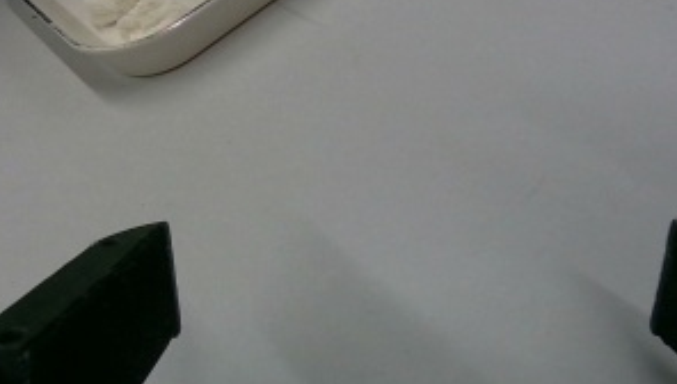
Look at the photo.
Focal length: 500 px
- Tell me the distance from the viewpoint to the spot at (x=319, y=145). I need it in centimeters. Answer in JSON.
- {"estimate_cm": 15.1}
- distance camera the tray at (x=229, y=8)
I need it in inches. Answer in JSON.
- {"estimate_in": 7.3}
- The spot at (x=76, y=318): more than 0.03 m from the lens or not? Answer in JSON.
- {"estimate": true}
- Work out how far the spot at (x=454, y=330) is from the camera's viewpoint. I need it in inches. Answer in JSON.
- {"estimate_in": 4.3}
